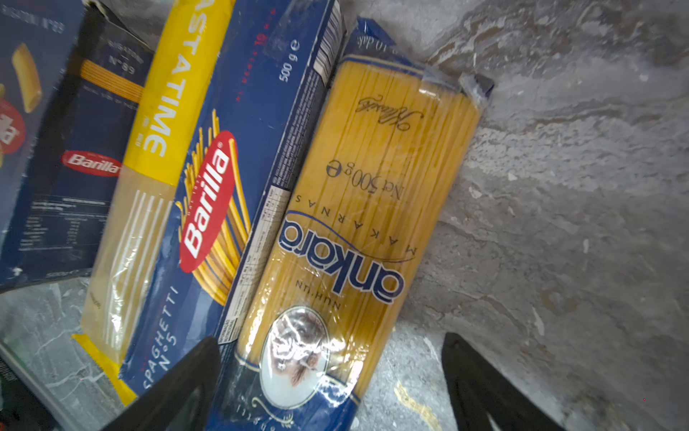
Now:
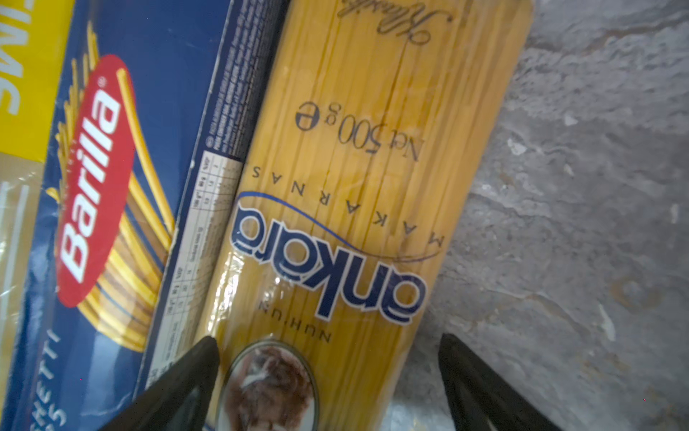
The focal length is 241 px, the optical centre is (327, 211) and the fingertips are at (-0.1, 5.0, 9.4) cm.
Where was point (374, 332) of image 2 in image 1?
[368, 306]
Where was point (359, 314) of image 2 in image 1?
[358, 293]
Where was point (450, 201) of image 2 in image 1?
[422, 226]
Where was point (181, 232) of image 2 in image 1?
[253, 233]
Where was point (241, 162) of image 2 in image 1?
[290, 192]
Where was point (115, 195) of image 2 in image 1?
[221, 208]
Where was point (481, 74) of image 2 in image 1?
[442, 148]
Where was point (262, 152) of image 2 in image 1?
[303, 187]
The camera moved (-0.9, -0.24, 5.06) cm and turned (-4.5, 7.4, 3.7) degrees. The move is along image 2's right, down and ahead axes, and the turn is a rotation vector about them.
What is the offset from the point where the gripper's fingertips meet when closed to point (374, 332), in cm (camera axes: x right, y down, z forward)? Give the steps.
In image 1: (368, 306)
Lens distortion: small
With the camera's turn undone = (368, 306) rotated by (4.5, -7.4, -3.7) degrees = (341, 282)
Parallax in y = 282 - 332 = -50 px
Pixels from centre = 282 - 211 = 71 px
Depth = (focal length · move down - pixels from centre · move ahead) / parallax = (241 · (-0.24) - 71 · 5.06) / (-50) = (-57.84 - 359.26) / (-50) = -417.1 / (-50) = 8.3 cm
Right of the camera ≈ 1.6 cm
Down from the camera ≈ 3.9 cm
Offset = (right, down, depth) - fingertips = (1.6, 3.9, 8.3) - (-0.1, 5.0, 9.4) = (1.7, -1.1, -1.1) cm
Between the fingers? maybe
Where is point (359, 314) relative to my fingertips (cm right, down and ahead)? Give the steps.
In image 1: (358, 293)
Lens distortion: small
With the camera's turn undone = (358, 293) rotated by (4.5, -7.4, -3.7) degrees = (331, 271)
Parallax in y = 271 - 314 = -43 px
Pixels from centre = 271 - 211 = 60 px
Depth = (focal length · move down - pixels from centre · move ahead) / parallax = (241 · (-0.24) - 60 · 5.06) / (-43) = (-57.84 - 303.6) / (-43) = -361.44 / (-43) = 8.4 cm
Right of the camera ≈ 1.1 cm
Down from the camera ≈ 3.4 cm
Offset = (right, down, depth) - fingertips = (1.1, 3.4, 8.4) - (-0.1, 5.0, 9.4) = (1.2, -1.6, -1.0) cm
Between the fingers? no
